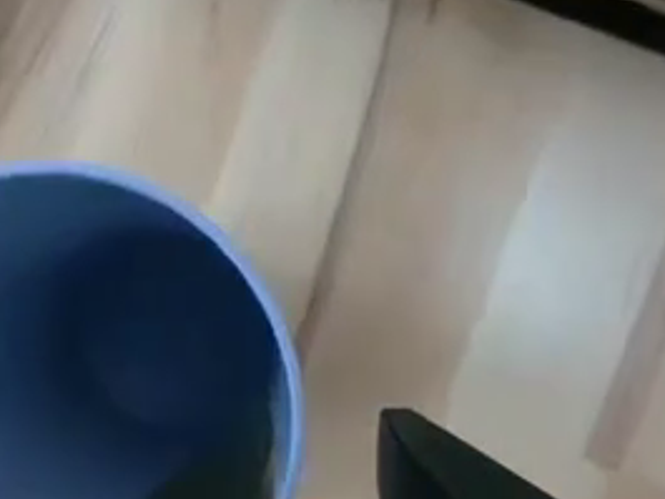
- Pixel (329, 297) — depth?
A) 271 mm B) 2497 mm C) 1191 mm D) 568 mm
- A
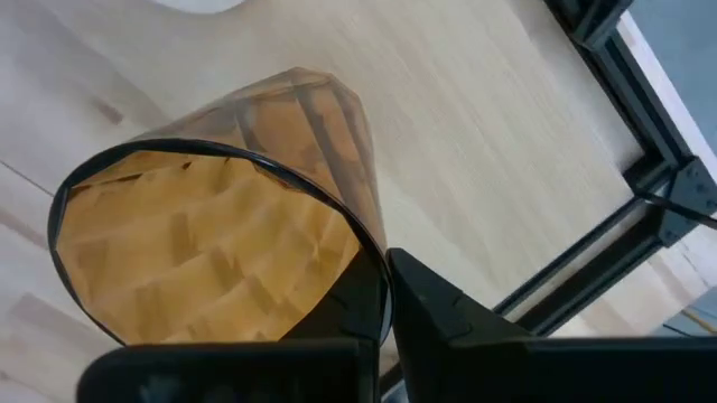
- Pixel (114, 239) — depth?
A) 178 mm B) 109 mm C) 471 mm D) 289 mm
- B
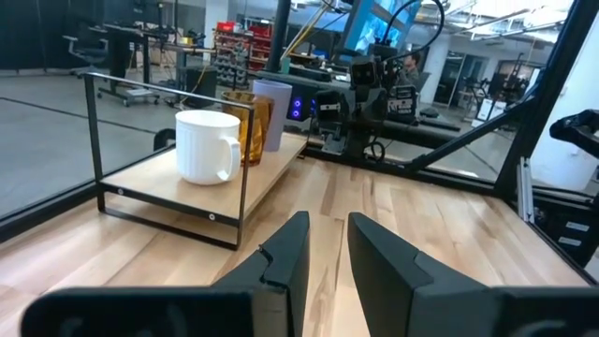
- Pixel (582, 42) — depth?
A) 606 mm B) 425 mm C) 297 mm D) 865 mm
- A
